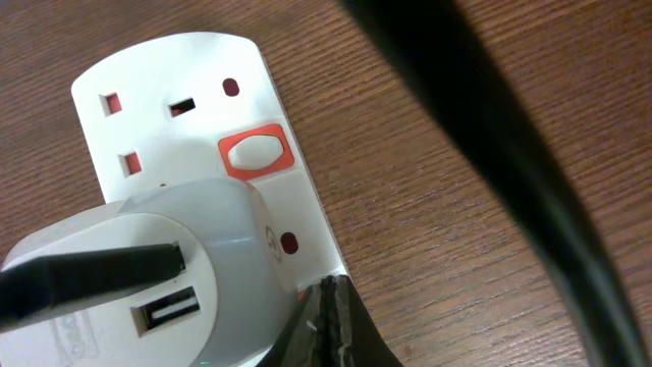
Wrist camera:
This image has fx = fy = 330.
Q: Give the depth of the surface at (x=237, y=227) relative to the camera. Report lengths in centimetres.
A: 7 centimetres
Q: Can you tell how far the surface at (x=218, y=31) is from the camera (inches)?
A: 5 inches
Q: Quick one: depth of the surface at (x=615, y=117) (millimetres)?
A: 125 millimetres
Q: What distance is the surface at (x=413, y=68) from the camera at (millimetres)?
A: 132 millimetres
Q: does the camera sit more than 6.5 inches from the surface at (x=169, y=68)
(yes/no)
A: no
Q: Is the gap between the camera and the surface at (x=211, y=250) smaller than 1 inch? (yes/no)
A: no
